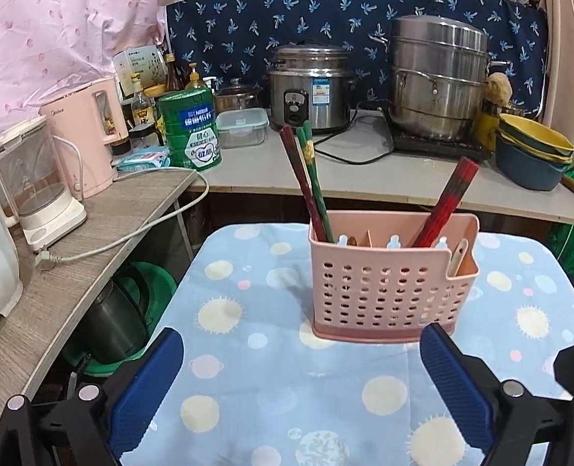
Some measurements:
pixel column 377, row 348 → pixel column 267, row 139 length (centimetres):
66.8
pixel column 340, row 400 z distance from camera (centimetres):
28.8
measured distance pixel column 207, row 453 to pixel column 340, row 400 (centimetres):
15.5
camera depth of pixel column 226, row 38 (centimetres):
96.6
